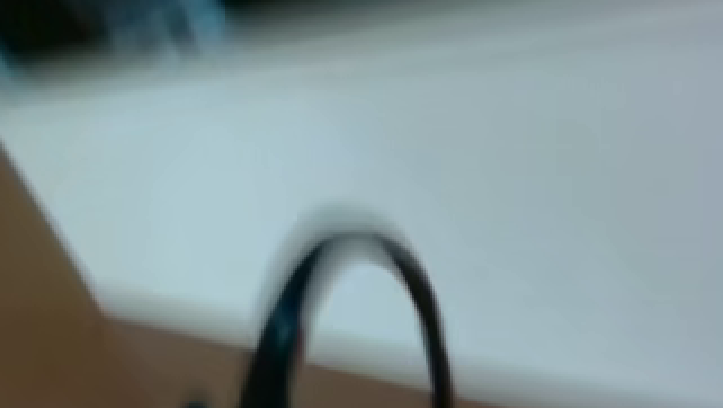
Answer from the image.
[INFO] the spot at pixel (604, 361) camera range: 61.9 cm
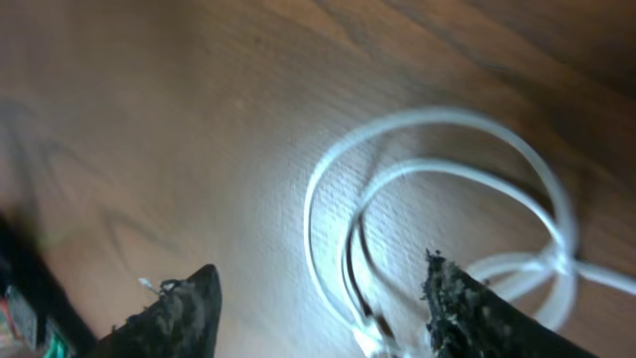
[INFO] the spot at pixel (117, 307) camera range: 31.1 cm
